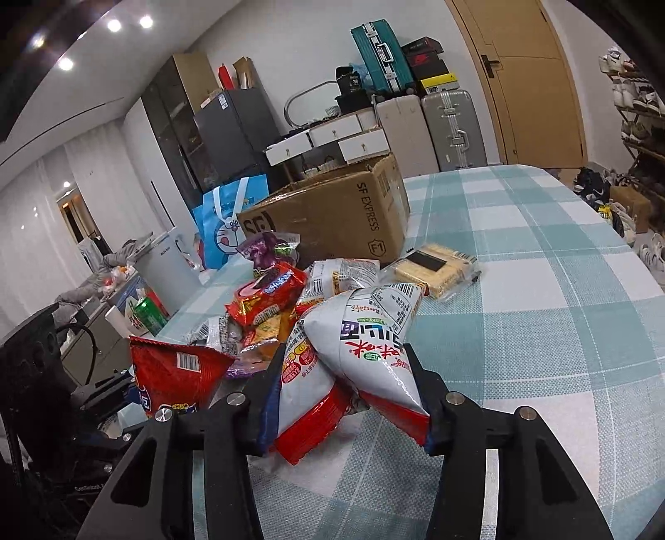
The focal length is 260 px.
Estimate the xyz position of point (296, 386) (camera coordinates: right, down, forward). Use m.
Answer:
(-0.018, 0.037, 0.089)

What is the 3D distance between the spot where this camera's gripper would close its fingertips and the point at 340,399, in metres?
0.035

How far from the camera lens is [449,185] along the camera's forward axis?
1.470 ft

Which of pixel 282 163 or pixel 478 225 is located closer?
pixel 478 225

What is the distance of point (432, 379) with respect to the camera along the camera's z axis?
8.5 cm

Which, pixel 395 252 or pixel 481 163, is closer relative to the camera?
pixel 395 252

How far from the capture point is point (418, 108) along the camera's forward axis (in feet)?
4.915

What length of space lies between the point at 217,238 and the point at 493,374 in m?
0.749

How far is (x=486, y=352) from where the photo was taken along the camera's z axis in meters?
0.150

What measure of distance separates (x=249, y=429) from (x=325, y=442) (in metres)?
0.092

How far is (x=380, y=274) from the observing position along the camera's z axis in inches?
10.86

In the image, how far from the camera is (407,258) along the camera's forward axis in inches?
9.79

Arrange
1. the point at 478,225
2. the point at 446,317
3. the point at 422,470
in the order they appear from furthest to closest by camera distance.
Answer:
1. the point at 478,225
2. the point at 446,317
3. the point at 422,470

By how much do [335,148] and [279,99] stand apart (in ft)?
3.671

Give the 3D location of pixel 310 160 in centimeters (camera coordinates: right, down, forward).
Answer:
(-34.0, -126.4, 231.7)

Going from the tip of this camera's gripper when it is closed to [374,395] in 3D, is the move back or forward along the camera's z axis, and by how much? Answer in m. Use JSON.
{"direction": "back", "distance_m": 0.044}

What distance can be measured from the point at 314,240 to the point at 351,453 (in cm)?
22.5

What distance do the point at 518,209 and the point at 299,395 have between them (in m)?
0.363

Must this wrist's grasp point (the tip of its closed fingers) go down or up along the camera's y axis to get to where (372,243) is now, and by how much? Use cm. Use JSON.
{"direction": "up", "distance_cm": 8.3}

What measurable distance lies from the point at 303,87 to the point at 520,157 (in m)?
2.468

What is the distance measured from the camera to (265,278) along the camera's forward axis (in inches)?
8.91

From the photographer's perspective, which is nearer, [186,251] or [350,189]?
[350,189]

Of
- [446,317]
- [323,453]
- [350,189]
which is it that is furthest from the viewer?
[350,189]

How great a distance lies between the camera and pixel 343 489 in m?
0.108

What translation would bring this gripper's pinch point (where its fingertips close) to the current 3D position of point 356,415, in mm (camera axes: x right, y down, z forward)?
(7, 46, 19)

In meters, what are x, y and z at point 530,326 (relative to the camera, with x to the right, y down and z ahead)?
(0.136, 0.029, 0.148)

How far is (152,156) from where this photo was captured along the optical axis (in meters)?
2.688
